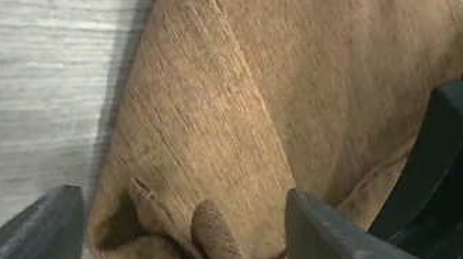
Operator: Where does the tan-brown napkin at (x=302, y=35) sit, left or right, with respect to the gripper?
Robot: Right.
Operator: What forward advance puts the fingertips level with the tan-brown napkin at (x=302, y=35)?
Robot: 10.4 centimeters.
